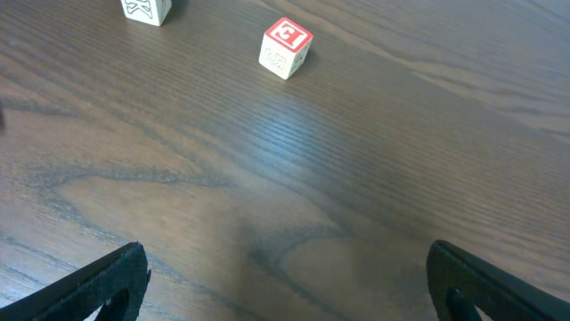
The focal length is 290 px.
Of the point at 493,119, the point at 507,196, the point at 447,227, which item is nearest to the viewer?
the point at 447,227

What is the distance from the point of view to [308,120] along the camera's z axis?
22.9 centimetres

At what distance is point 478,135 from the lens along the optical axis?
0.867 feet

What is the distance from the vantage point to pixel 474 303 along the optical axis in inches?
2.70

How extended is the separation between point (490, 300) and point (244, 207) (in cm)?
14.3

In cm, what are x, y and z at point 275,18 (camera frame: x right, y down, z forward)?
(-0.6, -13.4, 27.3)

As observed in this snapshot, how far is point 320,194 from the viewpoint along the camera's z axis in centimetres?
20.4

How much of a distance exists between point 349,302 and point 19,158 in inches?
8.57

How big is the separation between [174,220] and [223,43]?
15.4cm

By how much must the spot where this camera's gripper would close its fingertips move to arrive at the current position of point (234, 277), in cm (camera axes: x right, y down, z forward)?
(-2.8, 3.5, 7.4)

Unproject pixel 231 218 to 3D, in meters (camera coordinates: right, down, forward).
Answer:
(-0.032, 0.038, 0.183)

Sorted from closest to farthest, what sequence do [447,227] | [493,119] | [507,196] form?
1. [447,227]
2. [507,196]
3. [493,119]

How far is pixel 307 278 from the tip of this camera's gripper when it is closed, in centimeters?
9.3

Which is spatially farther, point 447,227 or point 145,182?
point 447,227

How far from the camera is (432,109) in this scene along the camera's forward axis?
10.45 inches

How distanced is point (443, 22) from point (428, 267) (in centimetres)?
33.7

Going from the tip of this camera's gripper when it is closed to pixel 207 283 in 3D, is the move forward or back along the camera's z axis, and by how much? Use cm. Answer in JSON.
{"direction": "forward", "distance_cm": 7.0}

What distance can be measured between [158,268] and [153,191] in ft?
0.153

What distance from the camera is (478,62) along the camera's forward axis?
313 mm

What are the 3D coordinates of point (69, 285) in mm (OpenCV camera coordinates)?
(-51, 30, 68)

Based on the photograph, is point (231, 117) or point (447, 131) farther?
point (447, 131)

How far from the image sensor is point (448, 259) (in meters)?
0.081

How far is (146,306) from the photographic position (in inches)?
6.04

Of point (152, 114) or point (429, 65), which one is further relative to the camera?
point (429, 65)

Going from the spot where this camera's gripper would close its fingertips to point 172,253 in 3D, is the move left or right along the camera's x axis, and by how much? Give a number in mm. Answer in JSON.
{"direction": "left", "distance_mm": 64}

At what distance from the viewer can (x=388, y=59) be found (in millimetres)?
283

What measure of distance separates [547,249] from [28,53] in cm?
41.4
